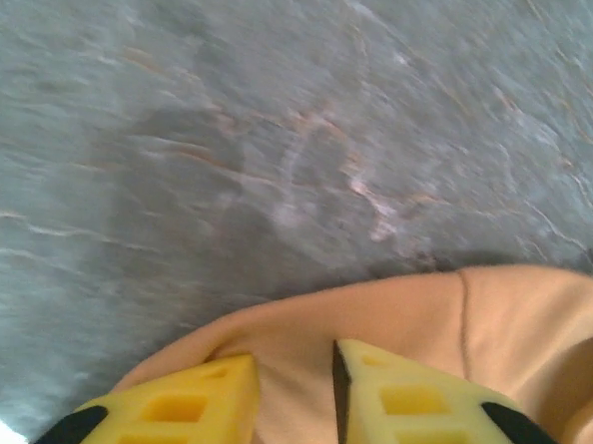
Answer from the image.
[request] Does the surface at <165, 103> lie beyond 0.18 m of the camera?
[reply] no
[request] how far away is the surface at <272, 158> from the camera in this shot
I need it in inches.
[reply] 3.5 in
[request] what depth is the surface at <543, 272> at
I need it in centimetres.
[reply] 11.1 cm
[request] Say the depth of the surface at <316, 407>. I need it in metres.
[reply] 0.100 m
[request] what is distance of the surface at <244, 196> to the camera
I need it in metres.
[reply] 0.088 m
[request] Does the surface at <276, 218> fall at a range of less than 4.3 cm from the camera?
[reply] no
